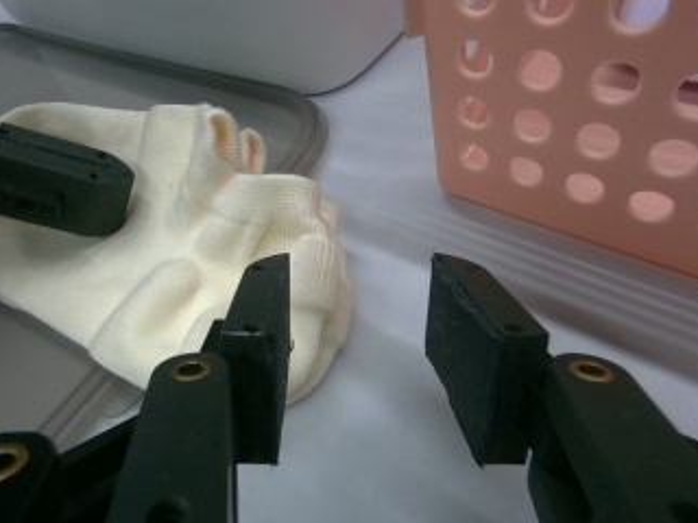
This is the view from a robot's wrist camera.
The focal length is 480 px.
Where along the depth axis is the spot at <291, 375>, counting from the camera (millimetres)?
Looks like 106 millimetres.
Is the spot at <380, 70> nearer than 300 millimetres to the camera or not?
Yes
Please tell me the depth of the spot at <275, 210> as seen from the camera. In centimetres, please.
12 centimetres.
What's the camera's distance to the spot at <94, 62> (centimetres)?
That's 27 centimetres.
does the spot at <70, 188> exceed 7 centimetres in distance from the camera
Yes
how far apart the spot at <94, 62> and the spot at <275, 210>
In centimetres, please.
~22 centimetres
